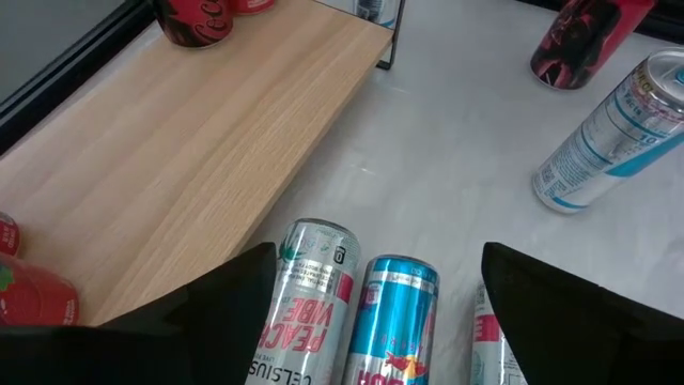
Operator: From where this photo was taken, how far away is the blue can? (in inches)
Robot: 8.2
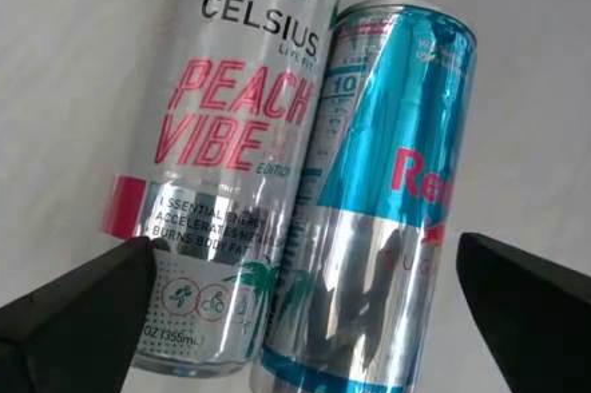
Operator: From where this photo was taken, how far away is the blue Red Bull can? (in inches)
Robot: 4.6
